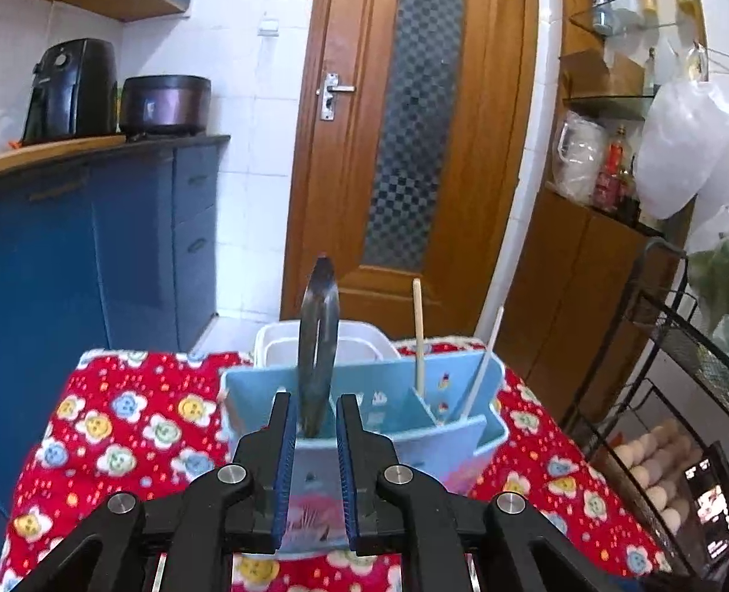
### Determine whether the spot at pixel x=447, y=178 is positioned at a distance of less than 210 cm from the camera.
yes

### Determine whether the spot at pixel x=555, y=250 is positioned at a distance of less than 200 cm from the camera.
yes

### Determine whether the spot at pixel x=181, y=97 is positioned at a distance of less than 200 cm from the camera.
yes

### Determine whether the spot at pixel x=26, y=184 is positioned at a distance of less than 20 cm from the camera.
no

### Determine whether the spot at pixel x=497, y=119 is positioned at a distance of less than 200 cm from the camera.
yes

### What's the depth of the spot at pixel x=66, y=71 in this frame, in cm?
50.7

